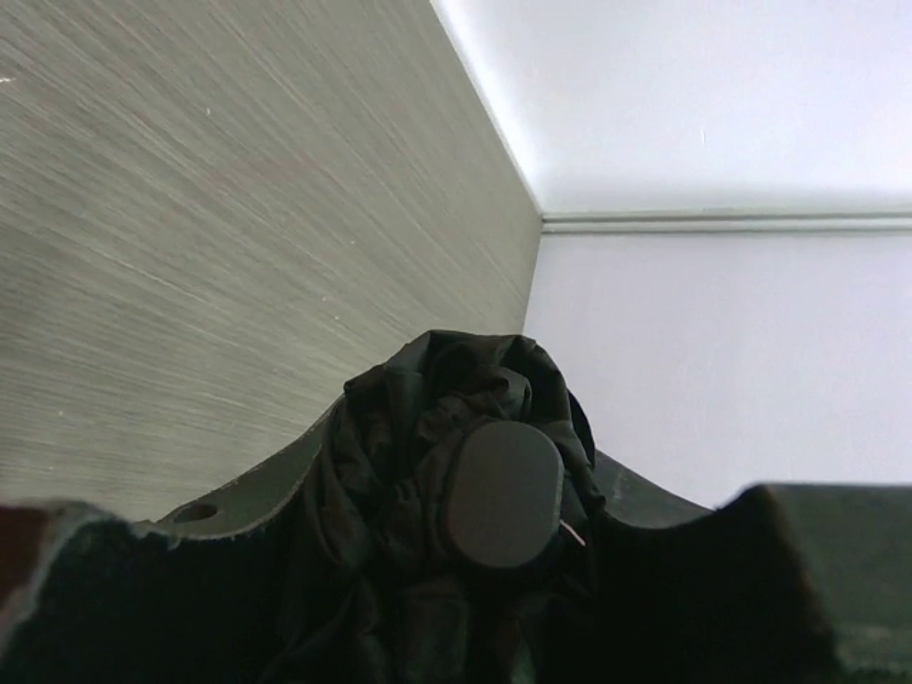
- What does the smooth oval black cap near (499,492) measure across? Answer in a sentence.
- A gripper closing on the smooth oval black cap near (499,492) needs an opening of about 1.6 centimeters.
